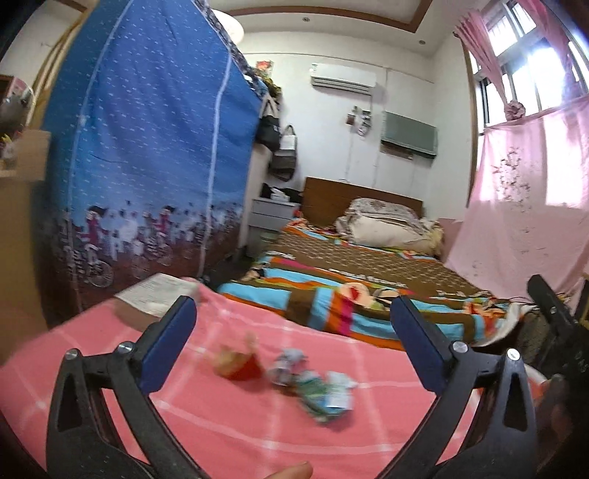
Out of pixel (x=407, y=380) and pixel (x=429, y=168), which one is the farther away?
Pixel (x=429, y=168)
camera to pixel (x=317, y=159) distance pls
2.52 meters
Identify whichever of pixel (x=460, y=168) and pixel (x=333, y=115) lies farther from the camera.
Pixel (x=333, y=115)
Tell me the distance from the camera to pixel (x=187, y=404).
0.16 meters
